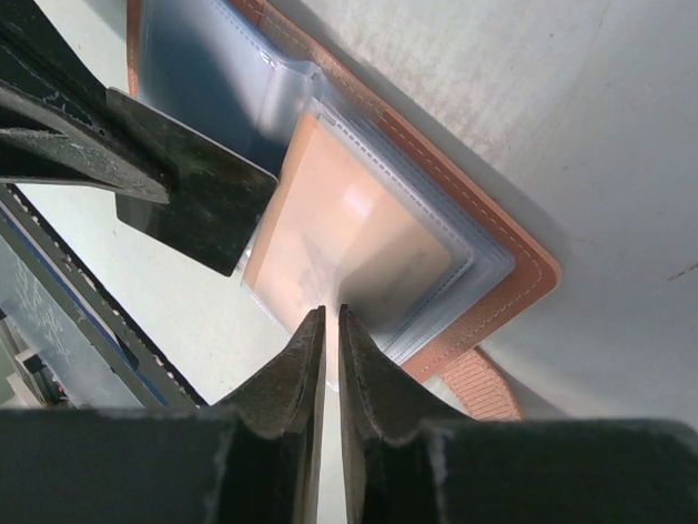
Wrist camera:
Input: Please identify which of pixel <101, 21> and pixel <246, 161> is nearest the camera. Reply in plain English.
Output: Should be pixel <246, 161>.
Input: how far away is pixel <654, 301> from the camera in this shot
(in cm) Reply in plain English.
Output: Looks like 10.2cm.
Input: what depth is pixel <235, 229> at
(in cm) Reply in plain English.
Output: Pixel <235, 229> sits about 16.6cm away.
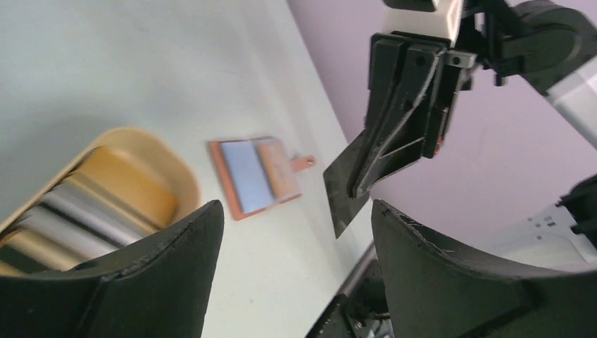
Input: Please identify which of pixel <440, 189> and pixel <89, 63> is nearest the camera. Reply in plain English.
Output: Should be pixel <89, 63>.
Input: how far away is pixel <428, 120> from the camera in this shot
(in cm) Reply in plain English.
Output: Looks like 25.2cm.
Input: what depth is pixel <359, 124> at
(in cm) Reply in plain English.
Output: Pixel <359, 124> sits about 82.6cm away.
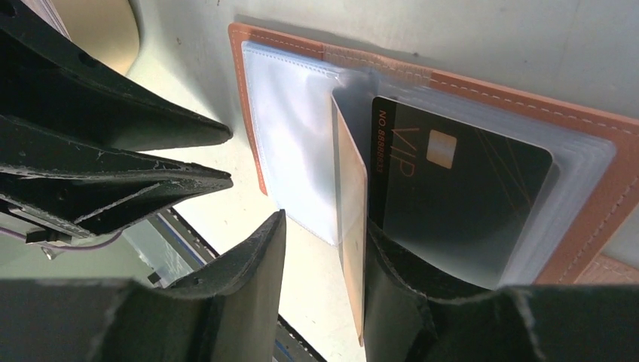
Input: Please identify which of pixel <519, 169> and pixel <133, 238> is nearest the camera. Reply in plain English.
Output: Should be pixel <519, 169>.
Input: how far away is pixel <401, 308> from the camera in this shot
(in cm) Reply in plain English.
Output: Looks like 6.3cm.
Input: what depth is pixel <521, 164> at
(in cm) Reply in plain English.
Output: Pixel <521, 164> sits about 8.8cm away.
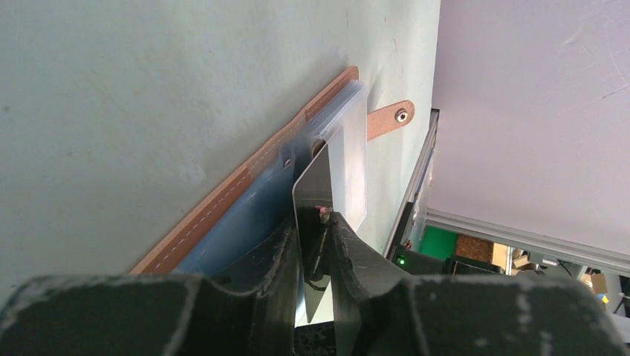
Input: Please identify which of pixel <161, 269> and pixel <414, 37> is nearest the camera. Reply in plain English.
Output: Should be pixel <161, 269>.
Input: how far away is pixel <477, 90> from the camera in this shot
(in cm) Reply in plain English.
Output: Looks like 53.1cm.
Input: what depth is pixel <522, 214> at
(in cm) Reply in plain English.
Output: Pixel <522, 214> sits about 67.9cm away.
